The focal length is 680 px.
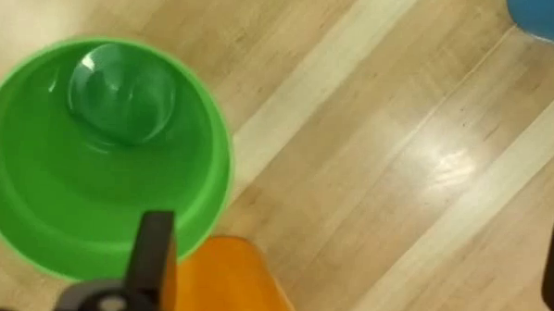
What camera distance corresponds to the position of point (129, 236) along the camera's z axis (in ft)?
0.882

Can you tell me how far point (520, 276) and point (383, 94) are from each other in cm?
15.5

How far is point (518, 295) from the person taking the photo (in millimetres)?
449

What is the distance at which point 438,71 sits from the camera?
1.313 ft

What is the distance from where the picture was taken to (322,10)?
0.379 meters

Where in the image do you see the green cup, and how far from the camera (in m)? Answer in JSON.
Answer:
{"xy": [102, 177], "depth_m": 0.323}

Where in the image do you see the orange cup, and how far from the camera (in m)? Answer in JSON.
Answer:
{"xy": [241, 298], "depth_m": 0.310}

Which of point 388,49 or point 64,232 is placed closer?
point 64,232

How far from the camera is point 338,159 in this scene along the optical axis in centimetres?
40.3

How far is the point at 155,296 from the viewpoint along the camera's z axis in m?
0.122

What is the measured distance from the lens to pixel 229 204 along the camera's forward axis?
398 mm

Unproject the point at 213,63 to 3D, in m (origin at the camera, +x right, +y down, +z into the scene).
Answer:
(-0.035, -0.051, 0.375)

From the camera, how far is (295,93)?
0.388 metres

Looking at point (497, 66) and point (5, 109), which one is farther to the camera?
point (497, 66)

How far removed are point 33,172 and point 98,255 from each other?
49 millimetres

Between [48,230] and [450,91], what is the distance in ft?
0.822

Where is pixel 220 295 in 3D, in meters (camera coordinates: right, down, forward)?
(-0.027, 0.066, 0.318)

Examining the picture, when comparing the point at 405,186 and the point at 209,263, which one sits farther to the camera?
the point at 405,186

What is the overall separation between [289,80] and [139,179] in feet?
0.354
